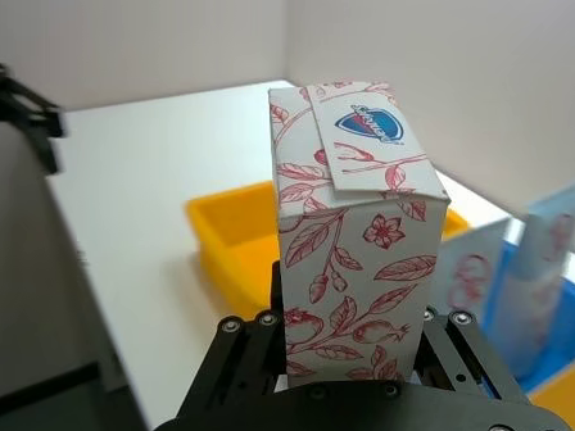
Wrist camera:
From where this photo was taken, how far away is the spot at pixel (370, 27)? 0.779 m
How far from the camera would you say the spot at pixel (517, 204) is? 0.634 m
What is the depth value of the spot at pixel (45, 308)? 1.050 m
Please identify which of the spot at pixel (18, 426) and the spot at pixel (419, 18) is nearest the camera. the spot at pixel (419, 18)
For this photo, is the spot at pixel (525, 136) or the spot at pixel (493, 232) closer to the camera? the spot at pixel (493, 232)
